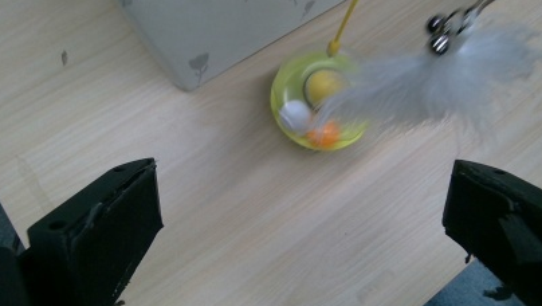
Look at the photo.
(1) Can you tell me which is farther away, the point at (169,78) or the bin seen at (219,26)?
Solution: Looks like the point at (169,78).
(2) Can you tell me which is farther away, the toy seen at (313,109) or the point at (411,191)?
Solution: Looks like the point at (411,191).
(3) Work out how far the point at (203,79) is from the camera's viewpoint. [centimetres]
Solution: I'd say 27.3 centimetres.
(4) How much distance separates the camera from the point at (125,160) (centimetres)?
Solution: It's roughly 26.9 centimetres from the lens.
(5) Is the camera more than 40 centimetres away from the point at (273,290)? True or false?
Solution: false
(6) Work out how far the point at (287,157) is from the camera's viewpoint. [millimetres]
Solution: It's about 273 millimetres away.
